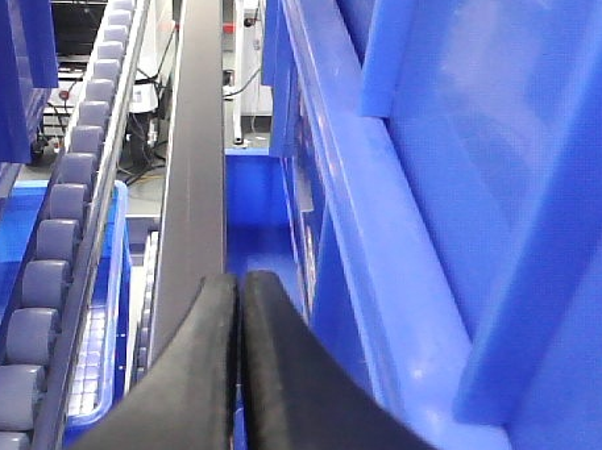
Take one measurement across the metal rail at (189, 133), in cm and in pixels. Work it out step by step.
True span ≈ 3.9 cm
Opposite edges: (169, 132), (223, 137)
Span in pixels = √((223 − 169)² + (137 − 132)²) = 54 px
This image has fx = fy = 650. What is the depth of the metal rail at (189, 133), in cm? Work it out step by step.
Distance = focal length × true span / span in pixels = 650 × 3.9 / 54 = 46.9 cm
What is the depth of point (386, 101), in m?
0.20
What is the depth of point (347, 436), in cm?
6.8
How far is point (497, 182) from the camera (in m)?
0.13
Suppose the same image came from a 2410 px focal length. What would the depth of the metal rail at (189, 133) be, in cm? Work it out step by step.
Distance = focal length × true span / span in pixels = 2410 × 3.9 / 54 = 174.1 cm
